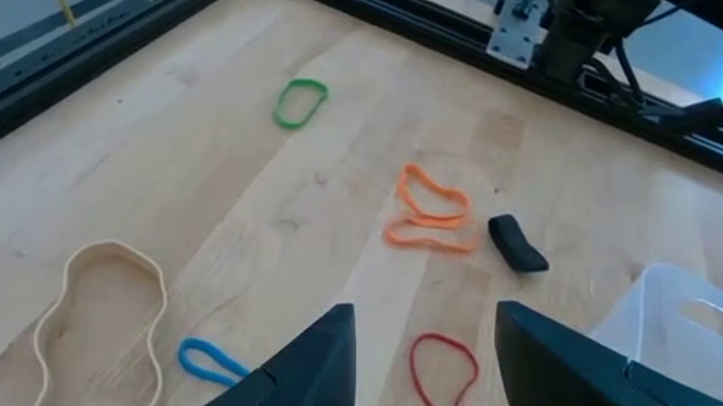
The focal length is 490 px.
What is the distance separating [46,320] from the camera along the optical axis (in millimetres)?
258

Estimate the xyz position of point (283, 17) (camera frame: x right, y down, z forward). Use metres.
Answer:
(-0.082, -0.197, 0.540)

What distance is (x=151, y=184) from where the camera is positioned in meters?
0.346

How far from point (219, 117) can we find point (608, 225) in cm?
34.6

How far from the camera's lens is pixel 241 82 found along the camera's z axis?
1.467ft

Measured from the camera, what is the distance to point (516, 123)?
506mm

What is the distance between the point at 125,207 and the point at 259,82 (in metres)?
0.178

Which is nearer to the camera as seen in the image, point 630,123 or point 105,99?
point 105,99

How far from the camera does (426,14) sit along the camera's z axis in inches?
23.24

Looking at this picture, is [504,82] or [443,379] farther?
[504,82]

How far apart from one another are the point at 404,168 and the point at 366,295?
0.444 feet

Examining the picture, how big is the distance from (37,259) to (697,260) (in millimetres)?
508

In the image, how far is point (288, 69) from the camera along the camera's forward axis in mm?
478

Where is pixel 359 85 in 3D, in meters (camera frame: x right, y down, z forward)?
(-0.001, -0.113, 0.486)

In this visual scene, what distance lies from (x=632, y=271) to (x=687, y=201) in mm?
147

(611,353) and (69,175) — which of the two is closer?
(611,353)

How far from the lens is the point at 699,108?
1.684 ft

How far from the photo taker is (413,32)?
0.567 metres

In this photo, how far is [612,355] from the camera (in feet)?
0.243

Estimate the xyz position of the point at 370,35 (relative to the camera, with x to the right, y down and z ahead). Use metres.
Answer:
(0.011, -0.185, 0.558)

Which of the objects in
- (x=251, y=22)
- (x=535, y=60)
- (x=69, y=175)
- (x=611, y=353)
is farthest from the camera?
(x=535, y=60)

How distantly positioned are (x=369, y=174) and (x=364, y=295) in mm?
117

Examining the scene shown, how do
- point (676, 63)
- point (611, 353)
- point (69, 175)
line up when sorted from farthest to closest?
point (676, 63)
point (69, 175)
point (611, 353)
